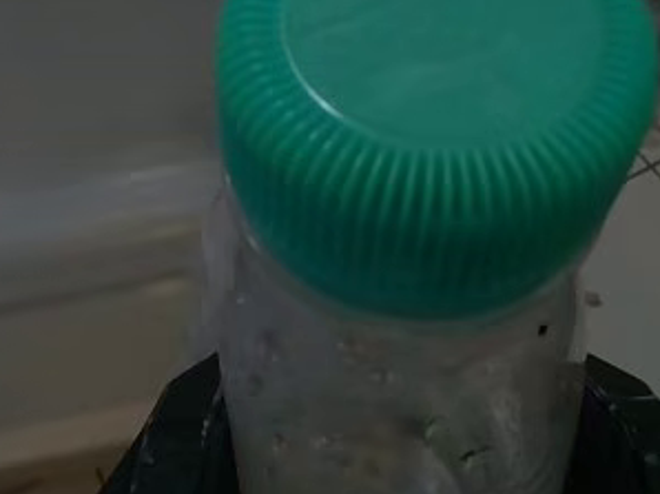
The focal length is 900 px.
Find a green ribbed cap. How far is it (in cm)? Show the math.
Position in the image: (439, 56)
Endpoints: (220, 101), (652, 101)
Apparent size = 652 - 220 = 432 px
Physical size ≈ 3.2 cm
Distance = focal length * physical size / apparent size = 900 * 3.2 / 432 = 6.7 cm
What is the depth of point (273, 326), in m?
0.075
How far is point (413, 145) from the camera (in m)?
0.062
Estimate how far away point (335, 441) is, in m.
0.082
